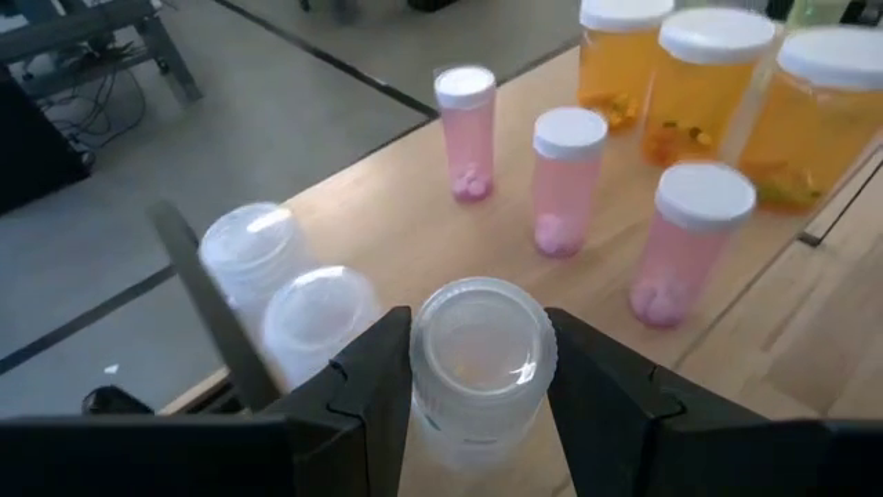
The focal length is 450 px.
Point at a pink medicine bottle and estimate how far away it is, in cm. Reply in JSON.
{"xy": [464, 83], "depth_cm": 19.9}
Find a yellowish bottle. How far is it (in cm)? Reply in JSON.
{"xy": [621, 22], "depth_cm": 21.8}
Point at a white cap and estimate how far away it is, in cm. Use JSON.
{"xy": [712, 35], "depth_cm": 19.6}
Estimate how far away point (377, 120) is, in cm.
213.6
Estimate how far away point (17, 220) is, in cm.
193.8
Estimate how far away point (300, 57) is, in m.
2.727
